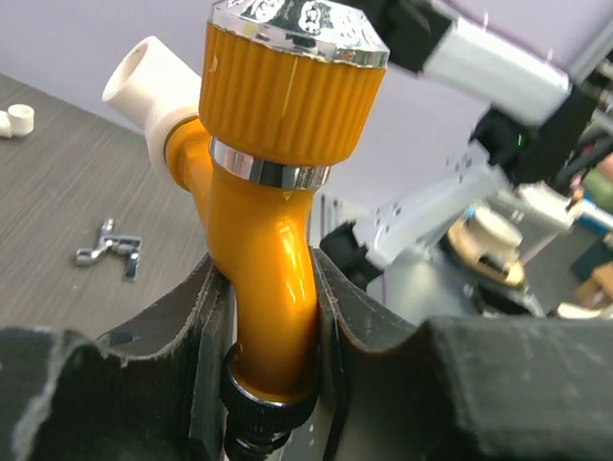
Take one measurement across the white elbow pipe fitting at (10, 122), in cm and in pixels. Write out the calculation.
Physical span ≈ 4.7 cm
Edge pixels: (10, 106), (10, 137)
Apparent span = 137 - 106 = 31 px
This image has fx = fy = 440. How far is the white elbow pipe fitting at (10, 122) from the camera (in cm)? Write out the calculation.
Depth = focal length · physical span / apparent span = 440 · 4.7 / 31 = 66.7 cm
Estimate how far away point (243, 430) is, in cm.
10.3
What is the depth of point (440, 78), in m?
0.407
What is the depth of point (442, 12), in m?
0.362
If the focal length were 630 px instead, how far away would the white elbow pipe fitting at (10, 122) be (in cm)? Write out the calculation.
Depth = focal length · physical span / apparent span = 630 · 4.7 / 31 = 95.5 cm
